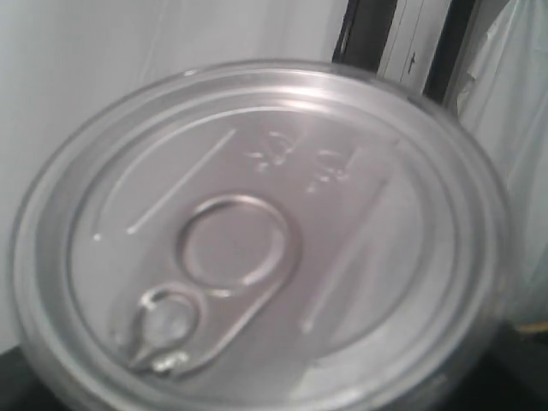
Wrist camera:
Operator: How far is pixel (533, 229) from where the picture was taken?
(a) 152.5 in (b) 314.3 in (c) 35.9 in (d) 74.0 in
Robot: (d)
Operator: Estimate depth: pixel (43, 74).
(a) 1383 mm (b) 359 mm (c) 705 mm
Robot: (b)
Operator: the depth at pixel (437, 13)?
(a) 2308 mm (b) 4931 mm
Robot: (a)
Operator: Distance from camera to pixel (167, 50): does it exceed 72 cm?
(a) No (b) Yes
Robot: (a)
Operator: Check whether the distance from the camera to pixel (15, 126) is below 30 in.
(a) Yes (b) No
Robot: (a)
